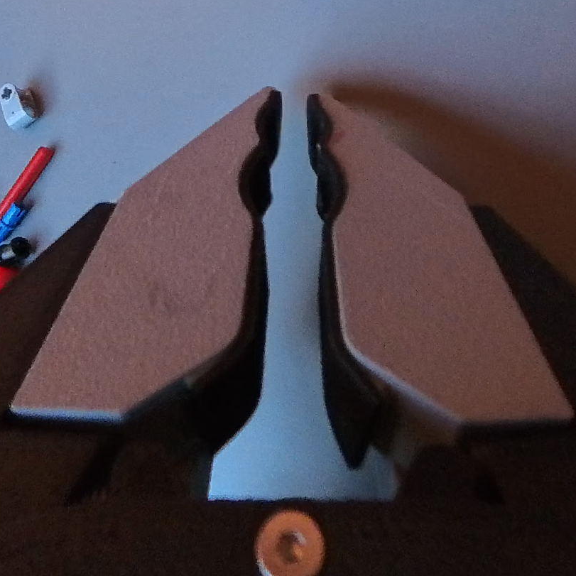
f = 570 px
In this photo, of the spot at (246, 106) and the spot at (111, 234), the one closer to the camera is the spot at (111, 234).
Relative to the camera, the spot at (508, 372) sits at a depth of 0.073 meters.
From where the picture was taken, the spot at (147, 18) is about 0.174 meters away.
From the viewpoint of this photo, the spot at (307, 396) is 0.151 meters away.
